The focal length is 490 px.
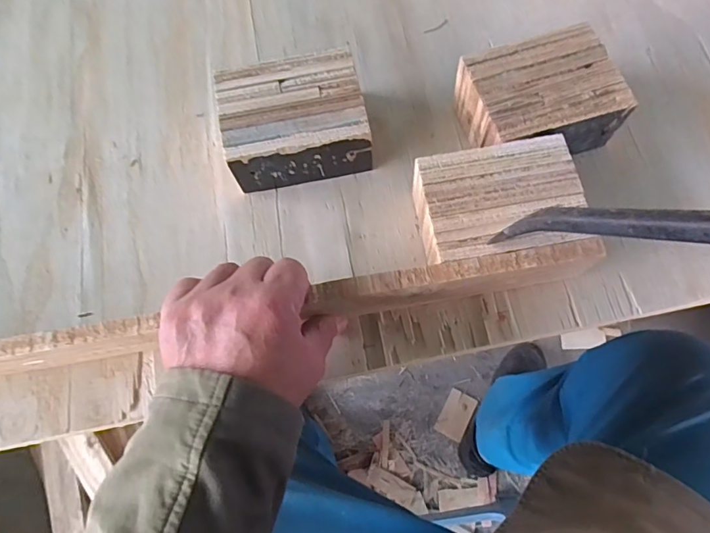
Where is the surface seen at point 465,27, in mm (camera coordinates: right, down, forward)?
(115, -247, 500)

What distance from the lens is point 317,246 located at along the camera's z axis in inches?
16.89

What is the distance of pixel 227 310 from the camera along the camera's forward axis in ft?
1.035

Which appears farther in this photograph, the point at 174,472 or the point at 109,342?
the point at 109,342

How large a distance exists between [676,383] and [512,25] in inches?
15.98

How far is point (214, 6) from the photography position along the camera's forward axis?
53.0cm

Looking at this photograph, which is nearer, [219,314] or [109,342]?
[219,314]

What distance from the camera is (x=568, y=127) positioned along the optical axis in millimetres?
394

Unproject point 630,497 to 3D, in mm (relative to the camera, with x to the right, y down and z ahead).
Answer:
(243, 203, 419)

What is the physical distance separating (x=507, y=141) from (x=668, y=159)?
0.575 ft

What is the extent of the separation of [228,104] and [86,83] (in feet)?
0.660

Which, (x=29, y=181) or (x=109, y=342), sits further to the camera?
(x=29, y=181)

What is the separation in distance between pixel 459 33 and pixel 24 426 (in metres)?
0.531

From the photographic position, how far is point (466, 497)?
93.4 cm

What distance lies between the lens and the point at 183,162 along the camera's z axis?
470mm

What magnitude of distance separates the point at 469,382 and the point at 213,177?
737mm

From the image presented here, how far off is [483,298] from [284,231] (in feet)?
0.600

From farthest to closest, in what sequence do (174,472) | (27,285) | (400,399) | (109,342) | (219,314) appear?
1. (400,399)
2. (27,285)
3. (109,342)
4. (219,314)
5. (174,472)

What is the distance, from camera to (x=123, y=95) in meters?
0.501

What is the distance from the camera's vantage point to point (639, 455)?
1.453 ft

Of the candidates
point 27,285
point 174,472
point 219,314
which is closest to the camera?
point 174,472

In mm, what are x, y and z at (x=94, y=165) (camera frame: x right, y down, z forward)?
(-248, -96, 478)

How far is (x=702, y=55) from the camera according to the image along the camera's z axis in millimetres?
467
